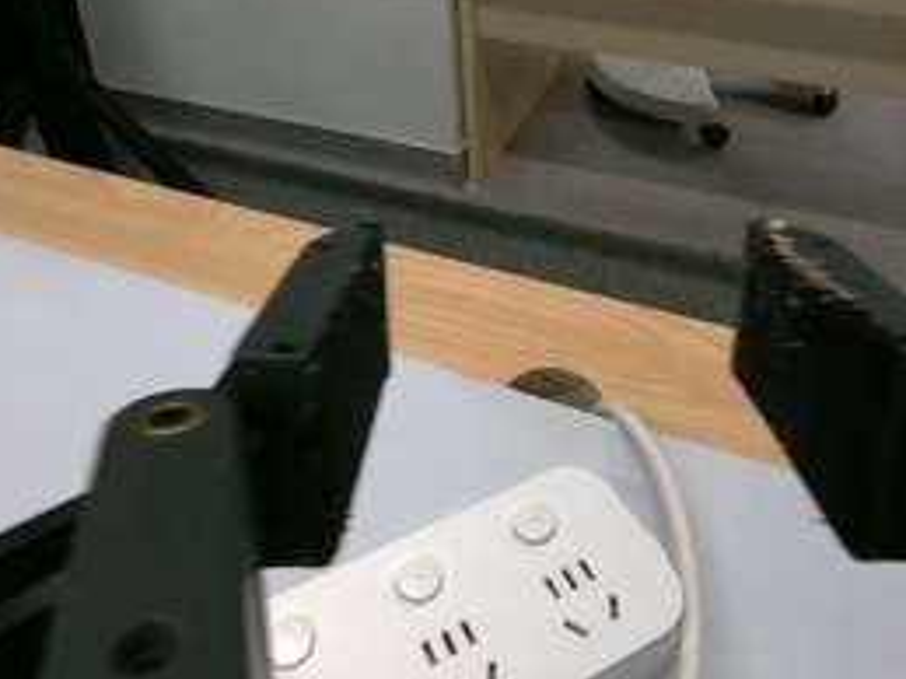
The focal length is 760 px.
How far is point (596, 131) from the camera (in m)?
1.857
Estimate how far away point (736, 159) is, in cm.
175.5
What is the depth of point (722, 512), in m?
0.291
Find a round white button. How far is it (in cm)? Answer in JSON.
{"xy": [418, 579], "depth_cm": 23.7}
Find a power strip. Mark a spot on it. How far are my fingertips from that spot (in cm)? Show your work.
Where the fingertips would meet: pixel (562, 306), depth ≈ 11.2 cm
Power strip: pixel (526, 589), depth ≈ 23.5 cm
Ahead = object depth − fingertip depth = 23.5 − 11.2 = 12.3 cm
Right of the fingertips ≈ -0.1 cm
Down from the fingertips ≈ 9.5 cm
Straight-line distance = √(ahead² + right² + down²) = √(12.3² + (-0.1)² + 9.5²) = 15.5 cm
